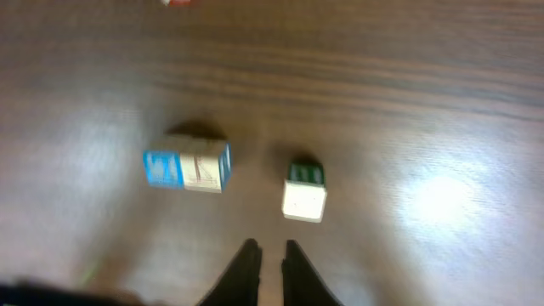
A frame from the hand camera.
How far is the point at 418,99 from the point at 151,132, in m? 0.21
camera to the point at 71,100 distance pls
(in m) 0.23
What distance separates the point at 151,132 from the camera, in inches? 9
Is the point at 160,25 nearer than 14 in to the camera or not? Yes.
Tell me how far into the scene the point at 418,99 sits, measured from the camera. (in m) 0.19
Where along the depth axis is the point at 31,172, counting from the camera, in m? 0.29
